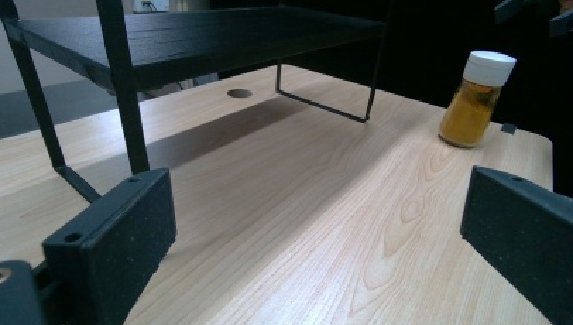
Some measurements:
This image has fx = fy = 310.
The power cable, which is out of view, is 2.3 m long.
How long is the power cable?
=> 2.3 m
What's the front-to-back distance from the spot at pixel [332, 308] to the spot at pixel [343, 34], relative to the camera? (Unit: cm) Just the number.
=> 16.7
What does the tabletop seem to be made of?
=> It seems to be made of light-coloured wood or a wood-grain laminate.
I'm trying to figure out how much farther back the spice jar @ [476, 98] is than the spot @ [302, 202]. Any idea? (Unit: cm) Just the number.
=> 14.0
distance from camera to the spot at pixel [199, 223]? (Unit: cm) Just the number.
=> 37.0
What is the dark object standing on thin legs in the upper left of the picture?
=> It is a black shelf or rack with a raised flat top.
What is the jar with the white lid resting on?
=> On the wood-grain tabletop
